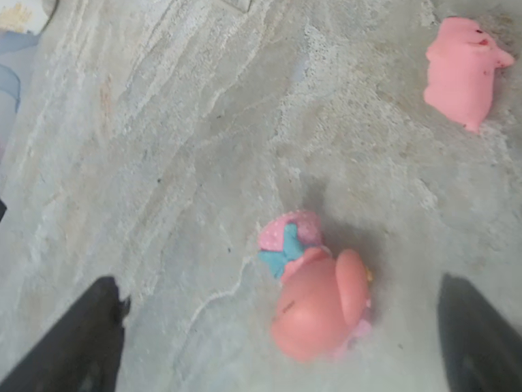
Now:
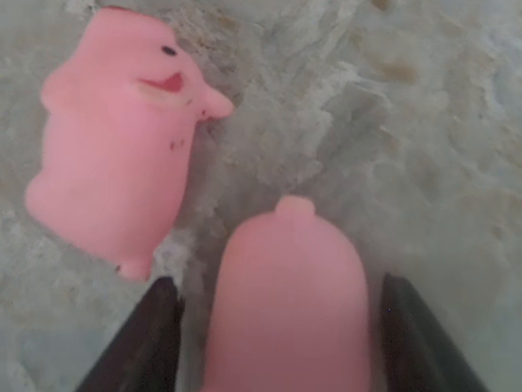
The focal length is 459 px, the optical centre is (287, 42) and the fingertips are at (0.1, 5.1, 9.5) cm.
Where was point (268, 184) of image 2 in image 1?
out of view
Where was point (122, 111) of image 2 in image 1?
[462, 55]
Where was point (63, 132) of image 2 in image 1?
[436, 66]
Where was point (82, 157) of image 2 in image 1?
[447, 75]
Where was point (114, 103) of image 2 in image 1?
[458, 52]
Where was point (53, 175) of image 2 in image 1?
[434, 85]
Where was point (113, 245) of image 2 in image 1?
[463, 114]
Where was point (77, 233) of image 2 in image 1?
[447, 109]
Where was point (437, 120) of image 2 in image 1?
out of view
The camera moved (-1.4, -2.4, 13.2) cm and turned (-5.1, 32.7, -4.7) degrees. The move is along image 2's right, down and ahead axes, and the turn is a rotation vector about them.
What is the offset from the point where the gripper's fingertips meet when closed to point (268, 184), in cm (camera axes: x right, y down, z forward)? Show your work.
Match in image 1: out of view, so can't triangulate
Estimated depth ~ 10.8 cm
Right of the camera ~ -0.4 cm
Down from the camera ~ 3.1 cm
Offset = (right, down, depth) - fingertips = (-0.4, 3.1, 10.8) - (0.1, 5.1, 9.5) = (-0.5, -2.0, 1.3) cm
Between the fingers? no
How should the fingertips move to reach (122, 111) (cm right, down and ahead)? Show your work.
Match in image 1: (462, 55)
Lens distortion: small
Without the rotation = (462, 55) rotated by (5.1, -32.7, 4.7) degrees = (191, 16)
Shift in y = 16 - 111 = -95 px
Pixels from centre = 16 - 42 = -26 px
Depth = (focal length * move down - pixels from centre * move ahead) / shift = (459 * (-2.4) - (-26) * 13.2) / (-95) = (-1101.6 - (-343.2)) / (-95) = -758.4 / (-95) = 8.0 cm
Right of the camera = (x - centre x) * depth / focal length = (122 - 287) * 8.0 / 459 = -2.9 cm
Down from the camera = (y - centre y) * depth / focal length = (111 - 42) * 8.0 / 459 = 1.2 cm
Offset = (right, down, depth) - fingertips = (-2.9, 1.2, 8.0) - (0.1, 5.1, 9.5) = (-3.0, -3.9, -1.5) cm
Between the fingers? no
